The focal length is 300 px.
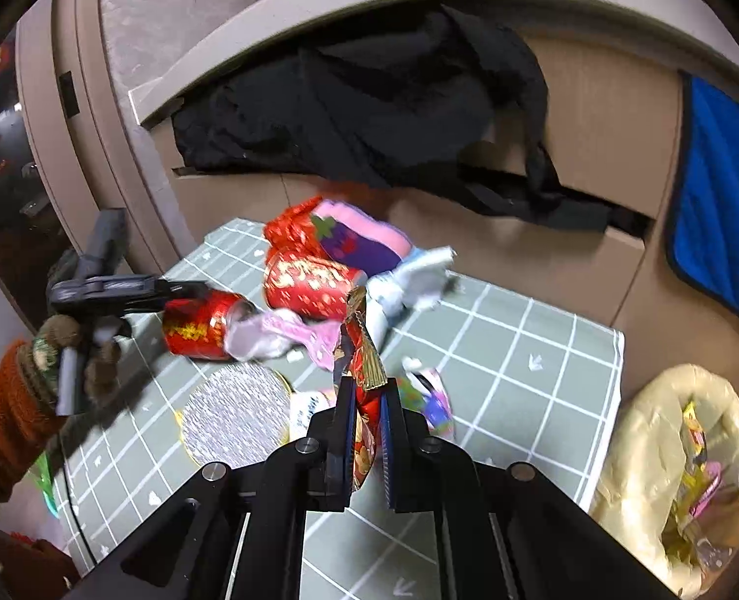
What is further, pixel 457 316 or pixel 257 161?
pixel 257 161

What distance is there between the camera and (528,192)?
0.693ft

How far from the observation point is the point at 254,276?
0.38 meters

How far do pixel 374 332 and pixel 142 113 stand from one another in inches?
29.62

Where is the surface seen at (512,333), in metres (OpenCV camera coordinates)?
(0.128, 0.029, 0.248)

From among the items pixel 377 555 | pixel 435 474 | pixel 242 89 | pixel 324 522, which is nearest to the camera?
pixel 435 474

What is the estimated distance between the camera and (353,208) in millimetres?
294

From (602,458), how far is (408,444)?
0.19m

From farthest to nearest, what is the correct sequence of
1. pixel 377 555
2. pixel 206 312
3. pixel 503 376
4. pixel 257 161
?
pixel 257 161 > pixel 206 312 > pixel 503 376 > pixel 377 555

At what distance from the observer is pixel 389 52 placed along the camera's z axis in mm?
191

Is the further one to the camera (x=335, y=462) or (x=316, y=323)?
(x=316, y=323)

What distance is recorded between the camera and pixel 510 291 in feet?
0.94

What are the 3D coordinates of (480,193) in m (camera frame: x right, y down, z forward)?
(0.089, -0.086, 0.221)

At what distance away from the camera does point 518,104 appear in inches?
6.30

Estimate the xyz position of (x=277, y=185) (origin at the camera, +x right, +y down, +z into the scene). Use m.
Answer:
(-0.137, -0.171, 0.414)

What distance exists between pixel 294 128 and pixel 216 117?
0.605 ft

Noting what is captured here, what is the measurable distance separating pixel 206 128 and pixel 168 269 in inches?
19.87

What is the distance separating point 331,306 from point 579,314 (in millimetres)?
247

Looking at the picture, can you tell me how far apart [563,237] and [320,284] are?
0.22 m

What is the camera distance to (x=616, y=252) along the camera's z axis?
19.5cm

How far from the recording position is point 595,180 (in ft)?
0.58

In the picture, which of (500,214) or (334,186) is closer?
(500,214)

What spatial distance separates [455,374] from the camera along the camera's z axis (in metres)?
0.23
